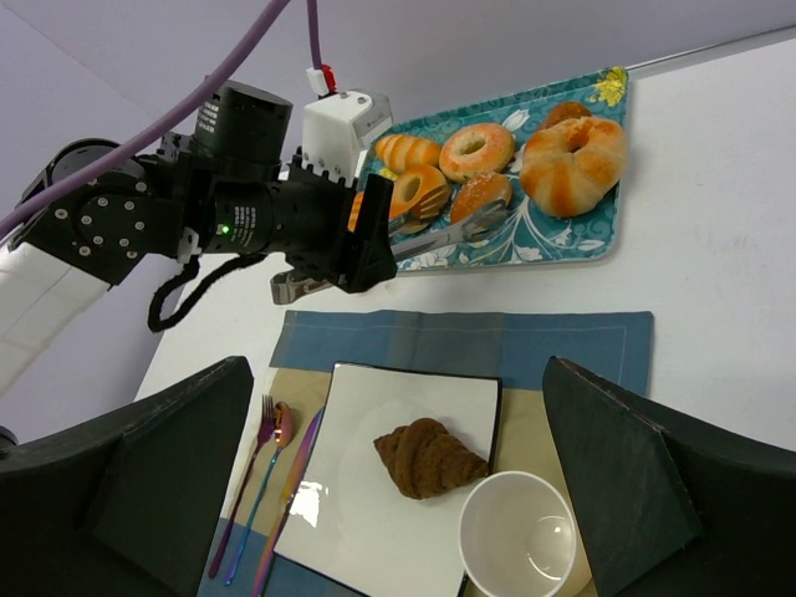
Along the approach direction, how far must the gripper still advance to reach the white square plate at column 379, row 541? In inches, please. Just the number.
1.8
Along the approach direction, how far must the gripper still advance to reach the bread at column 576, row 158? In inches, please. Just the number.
13.6
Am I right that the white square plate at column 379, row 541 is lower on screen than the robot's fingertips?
yes
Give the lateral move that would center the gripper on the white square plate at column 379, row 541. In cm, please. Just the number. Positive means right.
-1.3
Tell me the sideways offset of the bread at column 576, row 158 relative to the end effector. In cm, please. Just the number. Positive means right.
+18.1
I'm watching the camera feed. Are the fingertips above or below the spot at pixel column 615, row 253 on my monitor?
below
